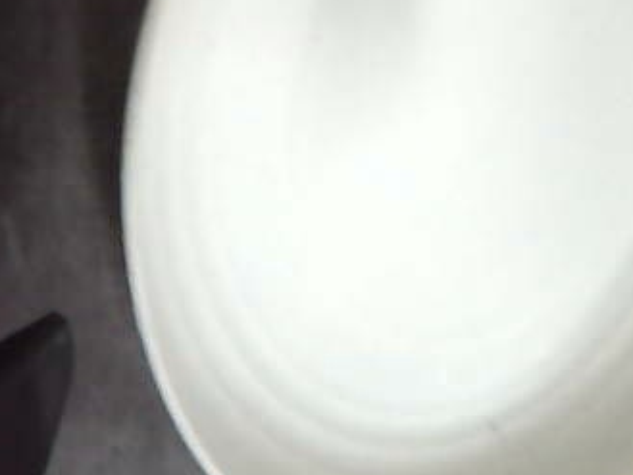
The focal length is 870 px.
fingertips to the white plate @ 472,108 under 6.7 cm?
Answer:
No
